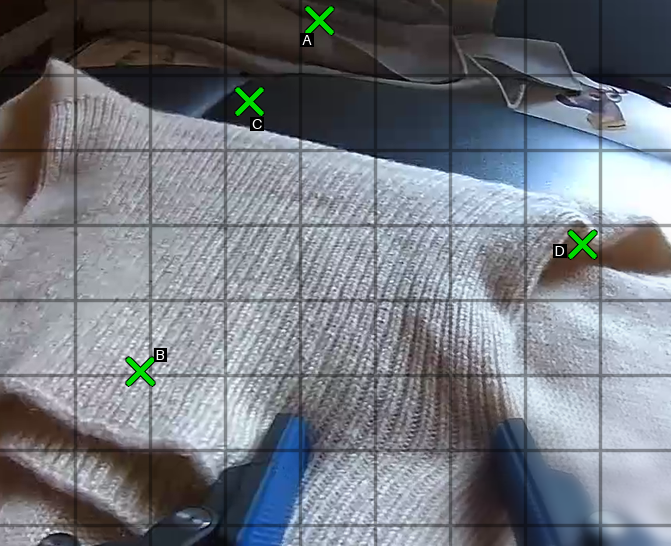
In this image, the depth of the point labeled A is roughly 25 in.
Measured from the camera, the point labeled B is 4 in away.
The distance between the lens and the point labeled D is 6 in.
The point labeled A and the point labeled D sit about 24 in from each other.
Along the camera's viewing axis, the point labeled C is 12 in out.
